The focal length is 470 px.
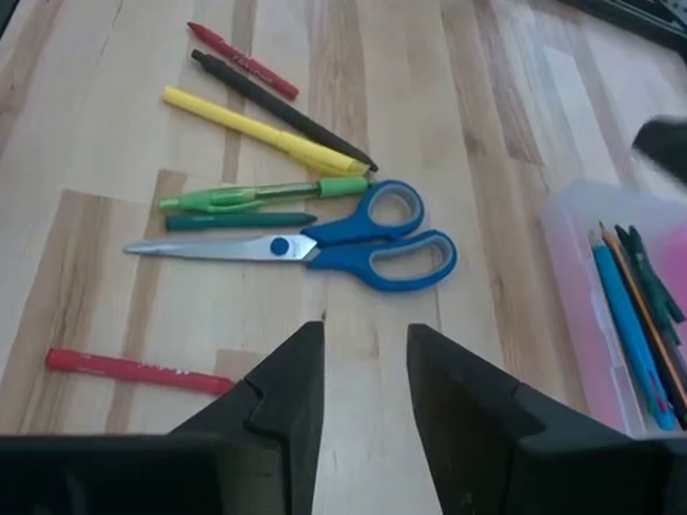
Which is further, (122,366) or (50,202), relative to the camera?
(50,202)

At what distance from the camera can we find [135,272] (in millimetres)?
227

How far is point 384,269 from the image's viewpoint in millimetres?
287

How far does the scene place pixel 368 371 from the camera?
255 mm

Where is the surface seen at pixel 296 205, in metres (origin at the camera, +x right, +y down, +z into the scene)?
(-0.029, -0.032, 0.285)

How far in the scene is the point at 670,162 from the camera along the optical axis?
0.24 metres

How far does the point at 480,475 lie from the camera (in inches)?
2.74

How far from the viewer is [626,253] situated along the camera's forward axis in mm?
374

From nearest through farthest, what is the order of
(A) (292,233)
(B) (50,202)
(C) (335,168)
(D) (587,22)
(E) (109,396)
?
(E) (109,396)
(B) (50,202)
(A) (292,233)
(C) (335,168)
(D) (587,22)

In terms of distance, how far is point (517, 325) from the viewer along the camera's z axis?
0.31 metres

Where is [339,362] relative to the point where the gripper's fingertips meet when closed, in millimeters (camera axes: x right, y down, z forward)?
(-8, 38, 141)

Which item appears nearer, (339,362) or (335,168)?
(339,362)

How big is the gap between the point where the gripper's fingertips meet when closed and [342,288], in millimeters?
162

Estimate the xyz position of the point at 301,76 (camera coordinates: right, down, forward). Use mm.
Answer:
(-31, -132, 339)

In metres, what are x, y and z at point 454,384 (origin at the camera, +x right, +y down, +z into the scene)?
(0.018, 0.021, 0.077)

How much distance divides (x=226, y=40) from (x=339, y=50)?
0.302 feet

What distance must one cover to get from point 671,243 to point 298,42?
341mm

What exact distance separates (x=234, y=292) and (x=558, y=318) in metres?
0.23

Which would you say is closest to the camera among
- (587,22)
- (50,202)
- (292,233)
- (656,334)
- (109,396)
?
(109,396)

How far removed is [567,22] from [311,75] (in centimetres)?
39.0

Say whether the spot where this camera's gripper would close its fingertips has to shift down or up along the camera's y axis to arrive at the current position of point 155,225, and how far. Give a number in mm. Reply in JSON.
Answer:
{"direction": "up", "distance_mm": 36}

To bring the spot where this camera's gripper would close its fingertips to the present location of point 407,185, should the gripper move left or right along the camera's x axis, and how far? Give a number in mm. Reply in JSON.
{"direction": "right", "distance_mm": 37}

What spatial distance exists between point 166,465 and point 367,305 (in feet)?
0.79

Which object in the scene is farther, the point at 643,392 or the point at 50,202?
the point at 643,392

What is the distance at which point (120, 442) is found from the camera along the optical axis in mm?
34

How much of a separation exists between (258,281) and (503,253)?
0.18 meters

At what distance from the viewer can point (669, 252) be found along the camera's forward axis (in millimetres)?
389
